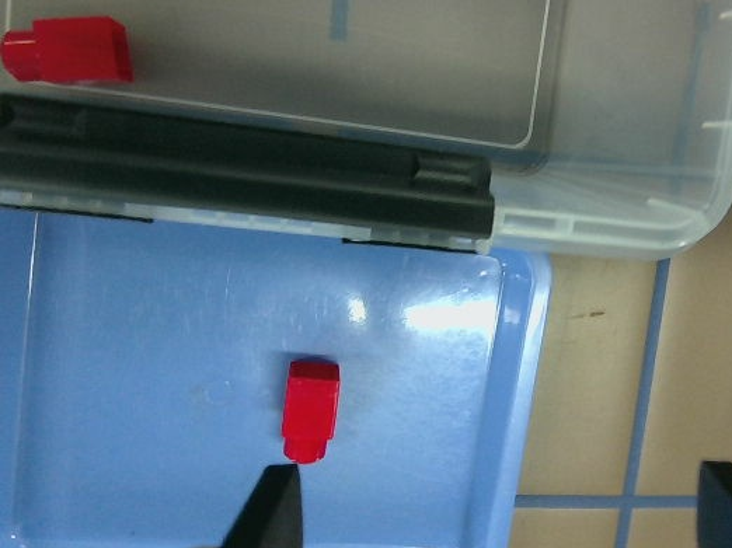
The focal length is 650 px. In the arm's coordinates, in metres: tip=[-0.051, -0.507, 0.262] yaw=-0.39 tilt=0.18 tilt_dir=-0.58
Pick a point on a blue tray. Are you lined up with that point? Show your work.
Blue tray: at (150, 337)
Going straight down, the gripper lands at: (398, 271)
Gap right in the image ≈ -0.152 m
Gap up in the image ≈ -0.033 m
Image right, in the arm's axes = (cos(yaw), sin(yaw)) = (cos(-0.39), sin(-0.39)) = (0.925, -0.380)
Image up, in the arm's axes = (-sin(yaw), cos(yaw)) = (0.380, 0.925)
Move = gap right × image right + gap up × image up = -0.152 × (0.925, -0.380) + (-0.033) × (0.380, 0.925) = (-0.153, 0.027) m
Target = tip + move = (-0.051, -0.507) + (-0.153, 0.027) = (-0.204, -0.480) m
Distance to move = √((-0.153)² + 0.027²) = 0.155 m
Lined up (within 0.02 m)? 0.155 ≥ 0.02, so no
